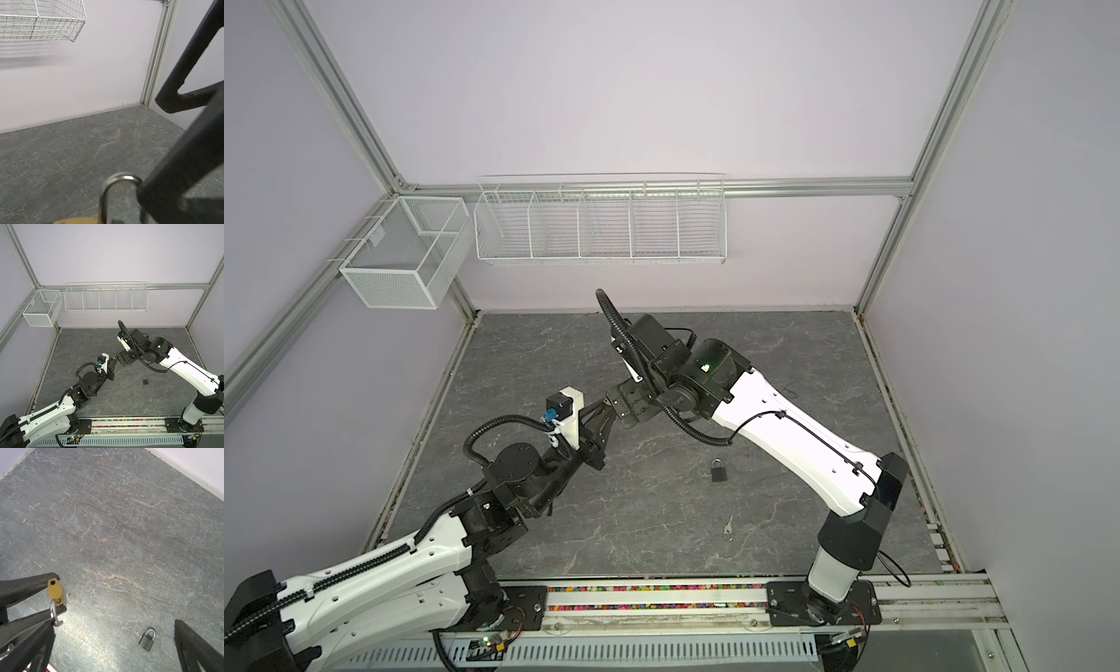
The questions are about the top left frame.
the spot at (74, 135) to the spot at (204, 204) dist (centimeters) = 57.2
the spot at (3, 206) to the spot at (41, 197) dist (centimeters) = 7.3
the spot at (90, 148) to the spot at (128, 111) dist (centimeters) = 28.4
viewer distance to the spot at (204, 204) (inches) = 3.1
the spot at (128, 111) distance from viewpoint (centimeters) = 83.1
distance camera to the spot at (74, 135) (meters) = 0.630
